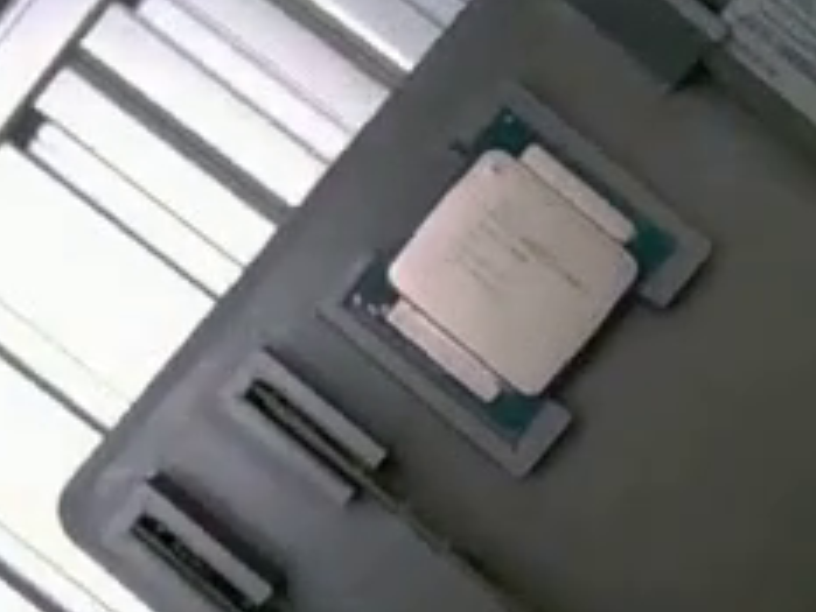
(1) In a right-to-left scan of the image, is the grey tray near x=800, y=589 met after or before the midpoint?
Solution: before
(2) If you spun the picture half a turn, which of the loose processor chip near x=527, y=267 or the ram would sit lower in the frame?
Solution: the loose processor chip
